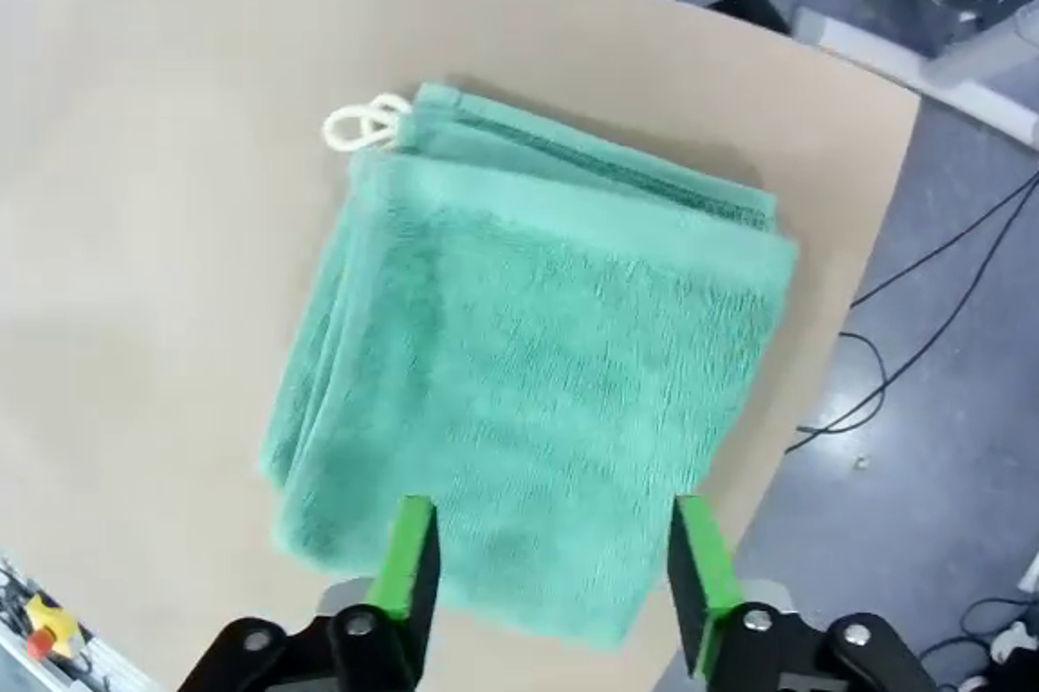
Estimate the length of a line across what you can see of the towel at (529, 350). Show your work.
Actual size ≈ 20.3 cm
Endpoints: (449, 604), (598, 137)
Apparent size = √((598 - 449)² + (604 - 137)²) = 490 px
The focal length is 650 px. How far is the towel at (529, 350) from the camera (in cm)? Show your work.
Distance from the camera = focal length · actual size / apparent size = 650 · 20.3 / 490 = 26.9 cm
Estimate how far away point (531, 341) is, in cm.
24.8
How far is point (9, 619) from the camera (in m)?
0.820
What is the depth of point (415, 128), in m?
0.262
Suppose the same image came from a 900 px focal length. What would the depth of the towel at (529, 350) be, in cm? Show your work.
Distance from the camera = focal length · actual size / apparent size = 900 · 20.3 / 490 = 37.3 cm
